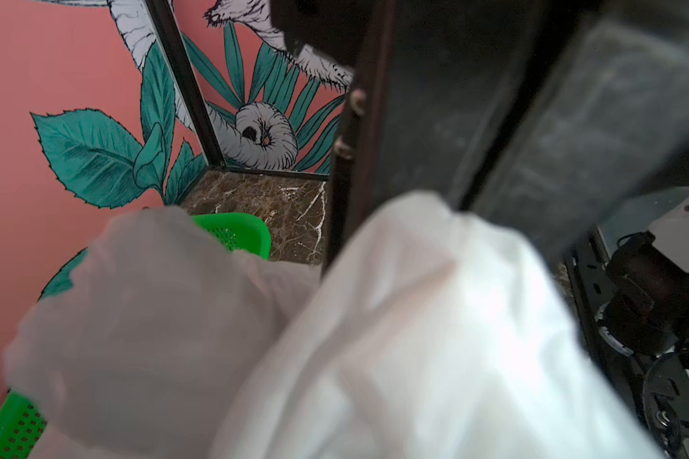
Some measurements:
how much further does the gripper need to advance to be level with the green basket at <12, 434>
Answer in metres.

0.137 metres

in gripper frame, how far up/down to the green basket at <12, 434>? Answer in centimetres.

Down: 26.4 centimetres

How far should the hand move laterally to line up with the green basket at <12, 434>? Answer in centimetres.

Left: 31.4 centimetres

